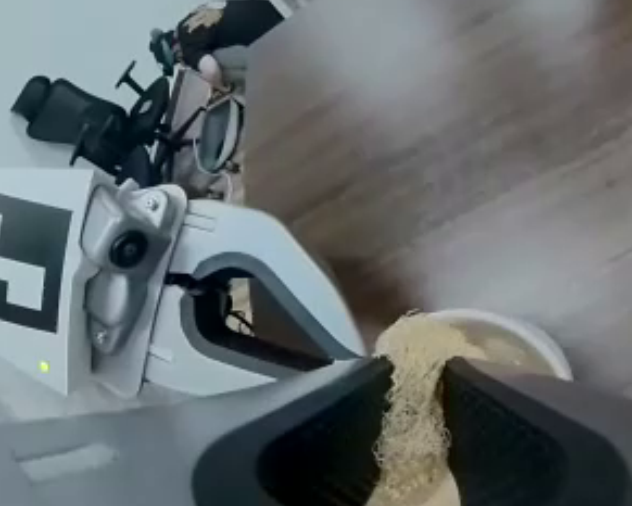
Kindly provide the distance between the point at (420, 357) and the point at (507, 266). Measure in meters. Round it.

The distance is about 0.12 meters.

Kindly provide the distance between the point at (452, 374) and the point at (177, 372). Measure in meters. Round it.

The distance is about 0.13 meters.

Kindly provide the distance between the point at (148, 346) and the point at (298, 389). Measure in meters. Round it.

The distance is about 0.11 meters.

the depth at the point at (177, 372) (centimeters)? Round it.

Maybe 16 centimeters.

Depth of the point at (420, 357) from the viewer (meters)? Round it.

0.10 meters.

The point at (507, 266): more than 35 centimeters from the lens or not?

No.

